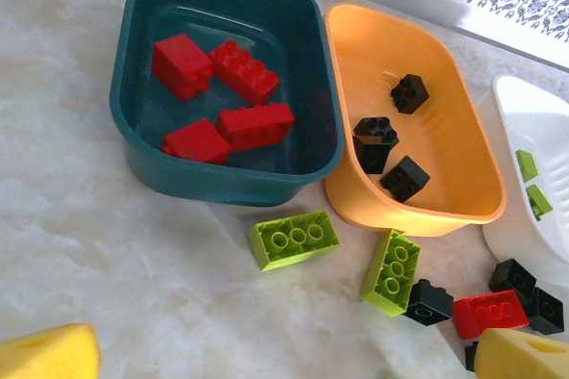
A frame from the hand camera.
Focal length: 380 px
Operator: If the gripper moved a little to the right in this view, would it get closer to the small black plastic brick at <430, 303>?
Robot: Yes
Operator: If a left-to-right scan line sweeps across the photo, does it pass the gripper before or after the small black plastic brick at <430, 303>?
Robot: Before
Operator: Cutting away the image from the bottom up, is the small green brick at <287, 240> gone before the small black plastic brick at <430, 303>?
Robot: No
